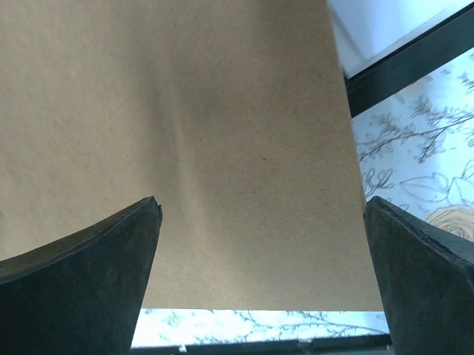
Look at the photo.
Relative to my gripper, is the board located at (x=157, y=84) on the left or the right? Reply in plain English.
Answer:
Confirmed: left.
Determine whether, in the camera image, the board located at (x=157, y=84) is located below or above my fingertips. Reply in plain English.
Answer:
In the camera image, the board located at (x=157, y=84) is above the fingertips.
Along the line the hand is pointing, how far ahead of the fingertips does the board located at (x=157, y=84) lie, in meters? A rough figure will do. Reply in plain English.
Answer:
0.06 m ahead.
